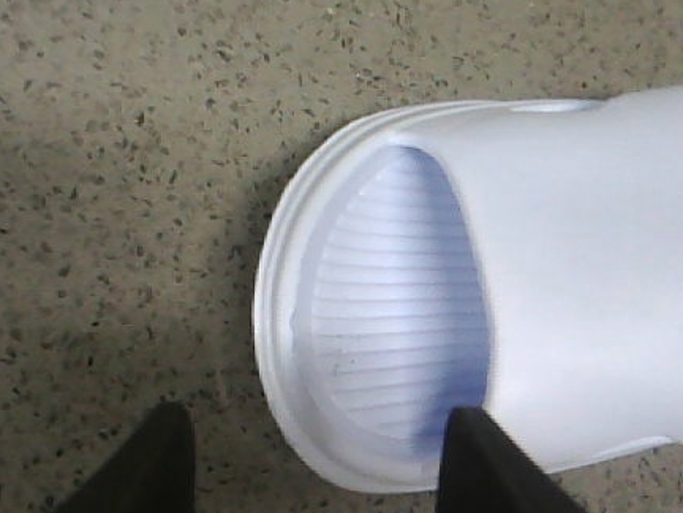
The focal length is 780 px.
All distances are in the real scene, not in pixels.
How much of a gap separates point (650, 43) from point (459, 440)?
0.195 meters

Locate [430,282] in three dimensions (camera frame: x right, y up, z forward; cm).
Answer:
(2.2, -0.6, 19.1)

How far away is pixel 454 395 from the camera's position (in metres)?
0.180

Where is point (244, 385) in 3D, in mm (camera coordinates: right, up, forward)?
(-24, -32, 194)

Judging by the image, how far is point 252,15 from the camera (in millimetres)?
214

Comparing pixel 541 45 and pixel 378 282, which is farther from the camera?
pixel 541 45

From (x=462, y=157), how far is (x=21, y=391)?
0.115 m

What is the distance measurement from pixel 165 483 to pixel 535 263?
0.107 metres

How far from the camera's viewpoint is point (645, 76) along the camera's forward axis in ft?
0.827

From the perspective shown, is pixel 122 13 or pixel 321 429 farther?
pixel 122 13

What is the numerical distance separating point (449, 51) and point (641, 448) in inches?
4.76

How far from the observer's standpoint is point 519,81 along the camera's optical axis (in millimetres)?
237

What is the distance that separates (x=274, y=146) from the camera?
0.209m

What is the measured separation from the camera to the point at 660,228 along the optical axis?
0.588 feet

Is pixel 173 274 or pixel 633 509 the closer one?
pixel 173 274

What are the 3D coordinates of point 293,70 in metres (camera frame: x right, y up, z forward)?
(-0.013, 0.051, 0.215)

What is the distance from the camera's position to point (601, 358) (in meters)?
0.173

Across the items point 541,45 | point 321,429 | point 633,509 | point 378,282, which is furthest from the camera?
point 541,45

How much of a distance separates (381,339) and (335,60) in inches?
3.27

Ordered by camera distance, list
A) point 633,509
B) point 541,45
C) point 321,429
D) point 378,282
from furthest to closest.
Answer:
point 541,45 > point 633,509 > point 378,282 > point 321,429

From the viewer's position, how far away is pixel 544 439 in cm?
17.5

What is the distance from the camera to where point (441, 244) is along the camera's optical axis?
0.192 m

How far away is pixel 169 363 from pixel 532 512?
0.121m
